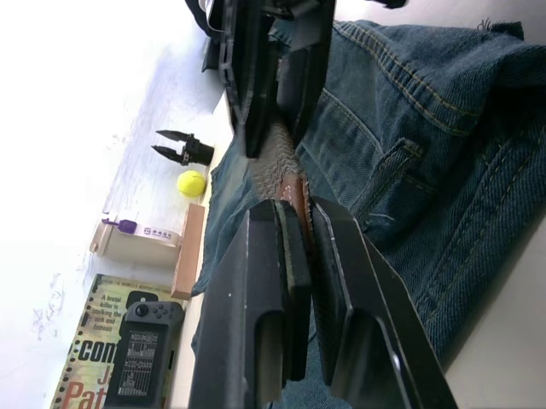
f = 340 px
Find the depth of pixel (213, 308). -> 6.2 cm
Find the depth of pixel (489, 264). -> 11.7 cm
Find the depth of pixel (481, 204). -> 12.5 cm
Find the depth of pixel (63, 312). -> 58.6 cm
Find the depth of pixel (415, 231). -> 15.2 cm
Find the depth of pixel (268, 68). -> 14.5 cm
